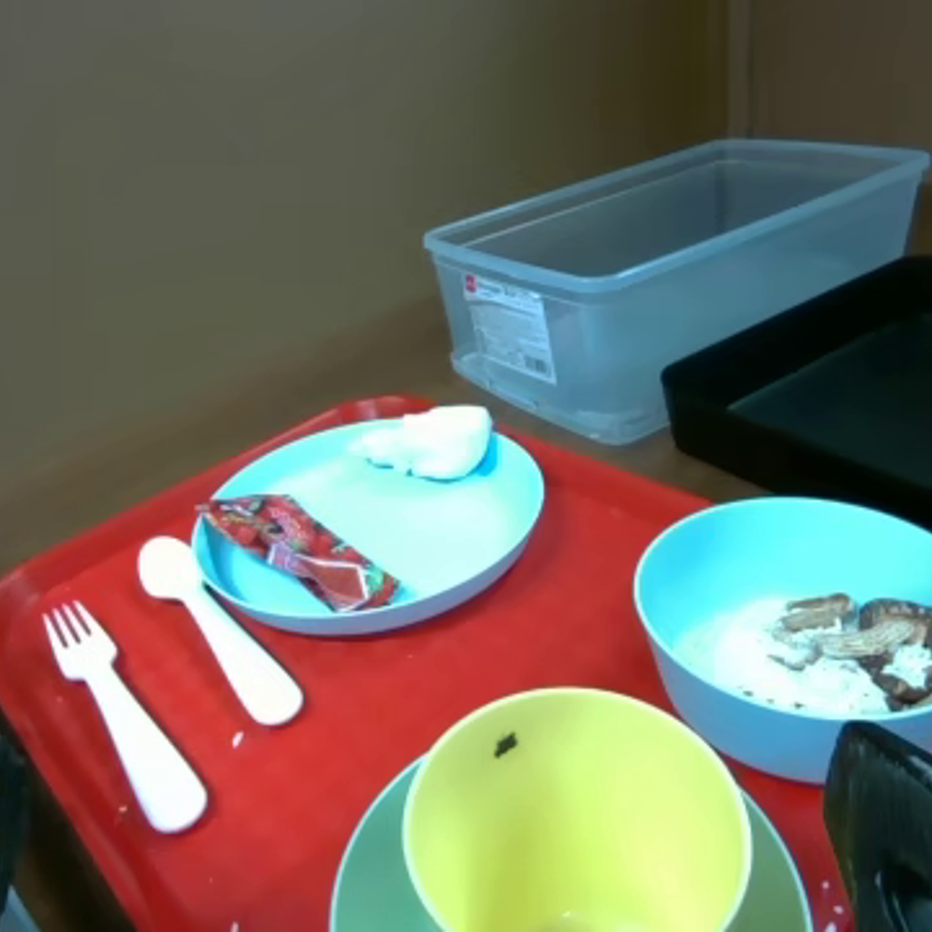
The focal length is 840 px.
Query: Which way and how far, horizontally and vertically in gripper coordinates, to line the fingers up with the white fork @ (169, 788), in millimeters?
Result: The alignment correction needed for the white fork @ (169, 788) in the gripper's frame is 96 mm to the left and 174 mm down.
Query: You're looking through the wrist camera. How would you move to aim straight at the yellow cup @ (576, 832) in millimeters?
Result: Translate 41 mm to the right and 117 mm down.
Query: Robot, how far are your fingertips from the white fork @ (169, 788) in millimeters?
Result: Looks like 254 mm.
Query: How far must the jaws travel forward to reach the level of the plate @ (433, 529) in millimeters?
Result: Roughly 312 mm ahead of the tips.
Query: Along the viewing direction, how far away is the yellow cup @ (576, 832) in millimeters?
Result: It's about 228 mm away.
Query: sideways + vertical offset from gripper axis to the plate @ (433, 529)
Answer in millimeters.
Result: To center the plate @ (433, 529) on the tool axis, the gripper moves 4 mm to the right and 150 mm down.
